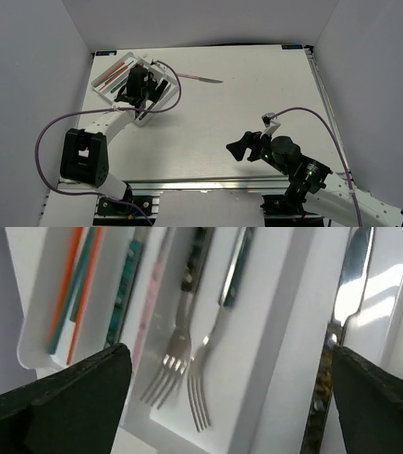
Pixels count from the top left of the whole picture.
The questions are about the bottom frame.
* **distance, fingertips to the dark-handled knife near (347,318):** 133 mm
